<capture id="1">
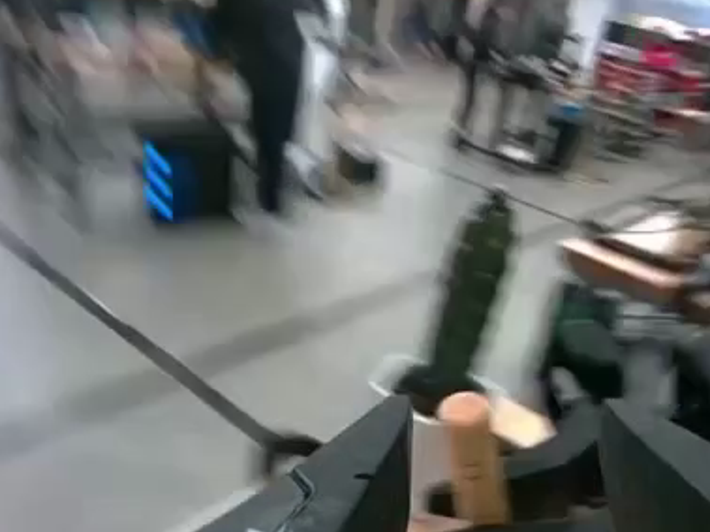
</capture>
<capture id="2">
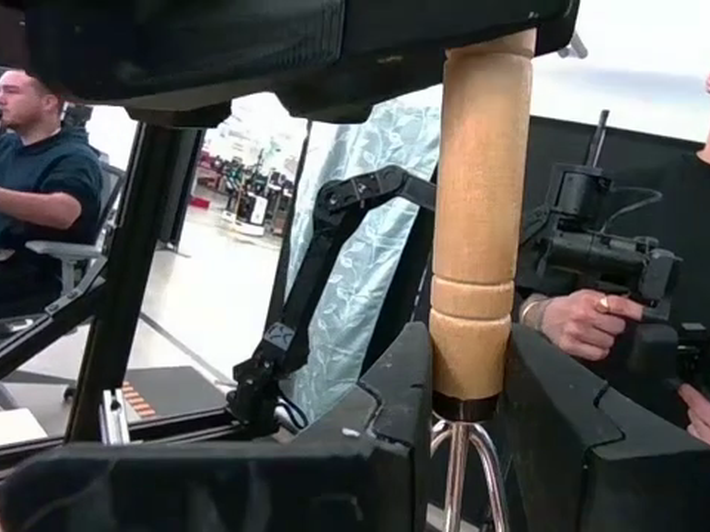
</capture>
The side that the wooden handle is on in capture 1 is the right.
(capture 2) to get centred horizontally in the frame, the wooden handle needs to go left.
